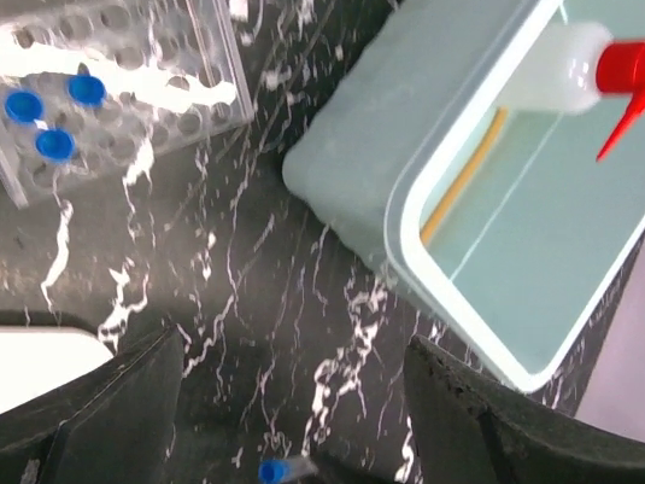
If you average the pixel positions of the thin blue-capped tube and the red-nozzled wash bottle near column 581, row 66, is the result to the right or left of the red-nozzled wash bottle near column 581, row 66?
Answer:
left
Making a collage where they overlap and the real depth order is kept, which of the blue cap near column 56, row 145 or the red-nozzled wash bottle near column 581, row 66 goes behind?
Answer:
the red-nozzled wash bottle
If my eyes are on the thin blue-capped tube and I'm where the camera is, should I glance left or right to spot the blue cap near column 56, row 145?
Answer:
left
If the photo were cut along a vertical line running between the red-nozzled wash bottle near column 581, row 66 and the blue cap near column 56, row 145, which piece would hold the blue cap near column 56, row 145, the left or right one?
Answer:
left
